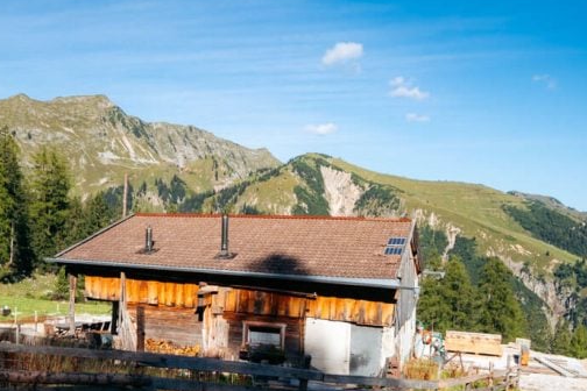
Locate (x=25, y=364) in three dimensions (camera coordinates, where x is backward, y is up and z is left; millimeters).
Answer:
(-10445, -3551, 5611)

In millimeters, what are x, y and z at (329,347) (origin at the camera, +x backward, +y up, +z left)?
(-22532, -6351, -1364)

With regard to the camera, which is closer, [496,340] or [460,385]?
[460,385]

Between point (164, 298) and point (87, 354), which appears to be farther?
point (164, 298)

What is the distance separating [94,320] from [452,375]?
2030 cm

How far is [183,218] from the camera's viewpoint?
1143 inches

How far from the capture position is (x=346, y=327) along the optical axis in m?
22.5

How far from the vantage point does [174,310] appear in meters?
24.2

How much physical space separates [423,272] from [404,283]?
816 cm

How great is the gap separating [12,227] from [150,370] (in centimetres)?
5358

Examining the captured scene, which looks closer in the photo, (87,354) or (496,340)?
(87,354)

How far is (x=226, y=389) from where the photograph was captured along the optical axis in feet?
38.1

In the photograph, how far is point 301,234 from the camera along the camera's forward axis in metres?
26.1

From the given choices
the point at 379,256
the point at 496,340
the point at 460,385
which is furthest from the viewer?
the point at 496,340

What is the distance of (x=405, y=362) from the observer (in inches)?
1056

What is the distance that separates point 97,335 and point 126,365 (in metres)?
10.3

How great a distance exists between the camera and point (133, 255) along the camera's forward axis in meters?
25.3

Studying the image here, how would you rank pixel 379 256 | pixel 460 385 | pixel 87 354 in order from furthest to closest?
pixel 379 256, pixel 460 385, pixel 87 354

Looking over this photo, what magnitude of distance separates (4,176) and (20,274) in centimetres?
1219

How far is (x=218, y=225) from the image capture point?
2809 centimetres

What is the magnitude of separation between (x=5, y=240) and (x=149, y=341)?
45.2 m

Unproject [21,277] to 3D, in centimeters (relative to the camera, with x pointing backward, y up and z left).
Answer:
(-6208, -1013, 3346)

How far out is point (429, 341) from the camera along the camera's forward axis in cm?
3599
